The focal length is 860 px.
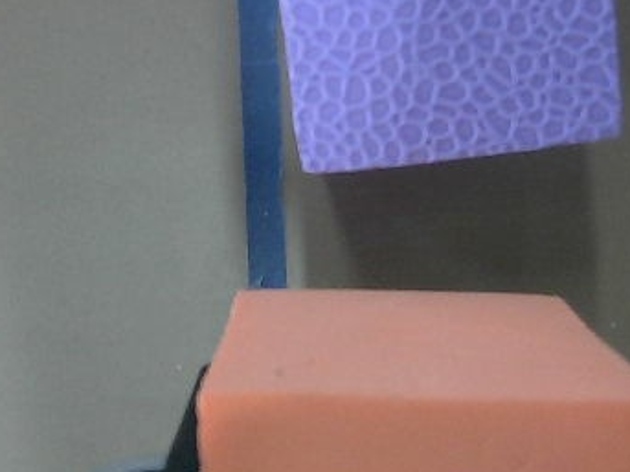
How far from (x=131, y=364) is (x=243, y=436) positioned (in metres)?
0.126

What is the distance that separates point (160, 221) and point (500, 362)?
0.399 ft

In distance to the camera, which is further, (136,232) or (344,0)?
(136,232)

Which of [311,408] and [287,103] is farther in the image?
[287,103]

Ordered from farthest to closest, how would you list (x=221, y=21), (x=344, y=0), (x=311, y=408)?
(x=221, y=21), (x=344, y=0), (x=311, y=408)

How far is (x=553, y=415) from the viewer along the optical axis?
4.46 inches

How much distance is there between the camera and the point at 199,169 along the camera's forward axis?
0.221 meters

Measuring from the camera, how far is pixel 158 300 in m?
0.229

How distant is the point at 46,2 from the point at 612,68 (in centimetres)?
14.0

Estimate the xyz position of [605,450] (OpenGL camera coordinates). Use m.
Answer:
(0.038, -0.028, -0.113)

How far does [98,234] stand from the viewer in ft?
0.743

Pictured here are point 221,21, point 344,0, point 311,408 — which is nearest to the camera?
point 311,408

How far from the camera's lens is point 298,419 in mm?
113

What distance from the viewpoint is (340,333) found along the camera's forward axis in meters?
0.134

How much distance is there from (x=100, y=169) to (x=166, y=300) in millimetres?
38

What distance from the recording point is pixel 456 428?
114mm

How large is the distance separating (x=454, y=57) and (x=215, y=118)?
8.4cm

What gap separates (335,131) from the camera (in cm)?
15.4

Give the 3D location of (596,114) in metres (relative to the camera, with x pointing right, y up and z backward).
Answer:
(0.050, 0.022, -0.150)

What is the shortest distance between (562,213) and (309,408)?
0.126m

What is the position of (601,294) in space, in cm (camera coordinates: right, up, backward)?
(7.4, -1.5, -22.2)

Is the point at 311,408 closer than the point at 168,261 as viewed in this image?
Yes

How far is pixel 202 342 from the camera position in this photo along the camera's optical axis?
0.231 metres
